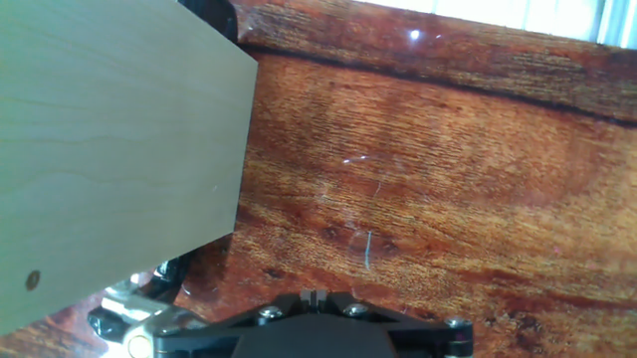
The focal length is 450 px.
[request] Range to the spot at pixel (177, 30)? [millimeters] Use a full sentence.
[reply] Looking through the camera, the spot at pixel (177, 30) is about 270 mm away.
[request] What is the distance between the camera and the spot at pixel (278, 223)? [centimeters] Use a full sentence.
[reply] Relative to the camera, the spot at pixel (278, 223) sits at a depth of 43 cm.
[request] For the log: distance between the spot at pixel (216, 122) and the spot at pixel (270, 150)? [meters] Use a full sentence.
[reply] The vector from the spot at pixel (216, 122) to the spot at pixel (270, 150) has a length of 0.08 m.
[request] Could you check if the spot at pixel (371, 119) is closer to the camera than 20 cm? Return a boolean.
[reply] false
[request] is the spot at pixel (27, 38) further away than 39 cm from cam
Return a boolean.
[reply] false
